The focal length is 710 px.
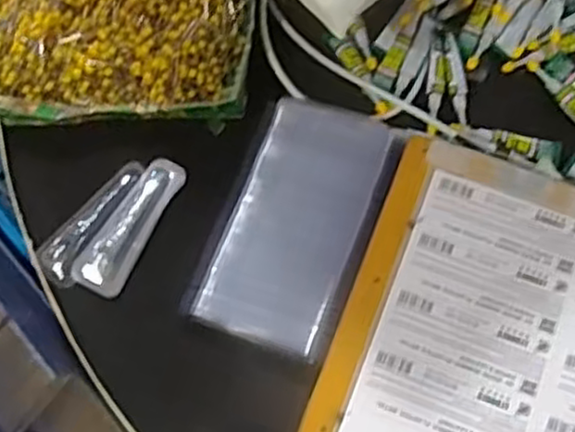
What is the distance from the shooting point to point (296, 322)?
0.485 m

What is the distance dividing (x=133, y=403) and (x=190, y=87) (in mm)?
234

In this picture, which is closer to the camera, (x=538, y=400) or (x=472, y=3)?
(x=538, y=400)

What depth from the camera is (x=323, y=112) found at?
52.0cm

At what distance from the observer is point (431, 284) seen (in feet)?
1.514

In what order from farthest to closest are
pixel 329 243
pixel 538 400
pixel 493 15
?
pixel 493 15
pixel 329 243
pixel 538 400

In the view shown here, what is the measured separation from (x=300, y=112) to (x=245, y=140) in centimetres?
4.5

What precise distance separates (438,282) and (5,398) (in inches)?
16.29

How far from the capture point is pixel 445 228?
1.550ft

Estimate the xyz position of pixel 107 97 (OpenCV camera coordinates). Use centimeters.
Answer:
(-13.3, -8.8, 53.5)

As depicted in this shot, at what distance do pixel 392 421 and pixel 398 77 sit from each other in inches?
10.04

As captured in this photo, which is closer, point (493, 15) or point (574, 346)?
point (574, 346)

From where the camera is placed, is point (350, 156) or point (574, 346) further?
point (350, 156)

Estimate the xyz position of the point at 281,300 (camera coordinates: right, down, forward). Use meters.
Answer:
(-0.004, 0.058, 0.490)

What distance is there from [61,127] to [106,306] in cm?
14.0

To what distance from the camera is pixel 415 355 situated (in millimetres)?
449

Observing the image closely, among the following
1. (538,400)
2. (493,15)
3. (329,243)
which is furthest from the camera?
(493,15)

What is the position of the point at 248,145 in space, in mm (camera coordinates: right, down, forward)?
(-28, -51, 519)

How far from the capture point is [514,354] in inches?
17.57

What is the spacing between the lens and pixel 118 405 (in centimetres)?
51.3

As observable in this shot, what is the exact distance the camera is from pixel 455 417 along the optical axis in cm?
43.8

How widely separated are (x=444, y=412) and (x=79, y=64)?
35.7 centimetres

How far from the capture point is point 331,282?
48.7cm
